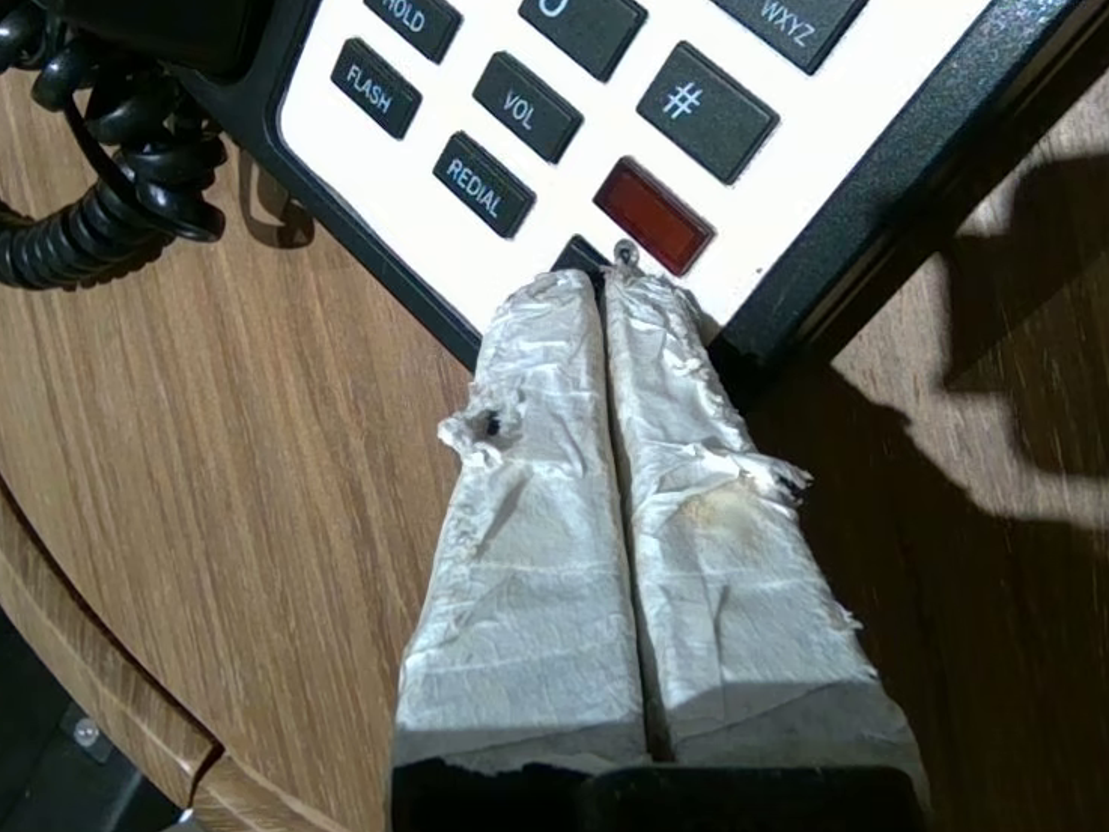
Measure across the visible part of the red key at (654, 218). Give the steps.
True size ≈ 1.5 cm
Edge pixels: (609, 176), (697, 258)
Size in pixels = √((697 - 609)² + (258 - 176)²) = 120 px
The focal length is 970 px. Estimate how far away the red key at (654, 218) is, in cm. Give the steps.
Distance from the camera = focal length · true size / size in pixels = 970 · 1.5 / 120 = 12.1 cm
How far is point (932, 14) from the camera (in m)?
0.10
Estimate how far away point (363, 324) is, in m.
0.19
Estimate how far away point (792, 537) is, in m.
0.09
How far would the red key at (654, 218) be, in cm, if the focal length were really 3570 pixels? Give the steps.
Distance from the camera = focal length · true size / size in pixels = 3570 · 1.5 / 120 = 44.6 cm
